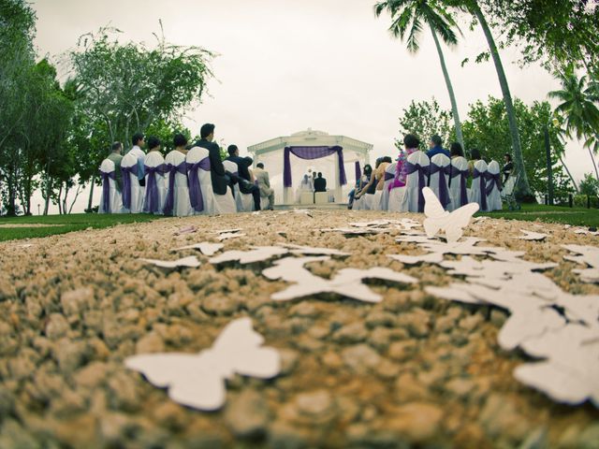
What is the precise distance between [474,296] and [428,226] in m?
1.41

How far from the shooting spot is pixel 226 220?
5.34 metres

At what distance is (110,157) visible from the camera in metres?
10.5

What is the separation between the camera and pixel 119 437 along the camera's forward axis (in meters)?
0.71

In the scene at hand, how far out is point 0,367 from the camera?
1.04m

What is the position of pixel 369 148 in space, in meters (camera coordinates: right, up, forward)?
(2.94, 3.21, 18.84)

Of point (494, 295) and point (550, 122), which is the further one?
point (550, 122)

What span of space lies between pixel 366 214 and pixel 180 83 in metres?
15.0

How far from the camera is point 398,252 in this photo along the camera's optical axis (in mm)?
2125

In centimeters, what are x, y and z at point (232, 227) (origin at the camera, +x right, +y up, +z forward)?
(-58, -3, 387)

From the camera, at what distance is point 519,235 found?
3146 millimetres

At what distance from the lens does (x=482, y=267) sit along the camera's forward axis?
1718 millimetres

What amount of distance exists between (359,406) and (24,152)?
956 inches

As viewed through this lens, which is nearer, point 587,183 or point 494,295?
point 494,295

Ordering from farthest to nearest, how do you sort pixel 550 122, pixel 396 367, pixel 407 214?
pixel 550 122, pixel 407 214, pixel 396 367

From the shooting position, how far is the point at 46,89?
785 inches

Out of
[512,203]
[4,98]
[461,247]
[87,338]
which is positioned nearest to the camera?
[87,338]

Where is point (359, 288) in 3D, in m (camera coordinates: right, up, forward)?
(0.18, -0.19, 1.33)

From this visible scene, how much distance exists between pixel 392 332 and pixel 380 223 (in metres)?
2.50

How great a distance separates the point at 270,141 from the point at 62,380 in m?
17.8

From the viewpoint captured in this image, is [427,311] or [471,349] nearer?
[471,349]

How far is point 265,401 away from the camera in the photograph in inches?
31.4

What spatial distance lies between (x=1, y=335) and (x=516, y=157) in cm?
1480
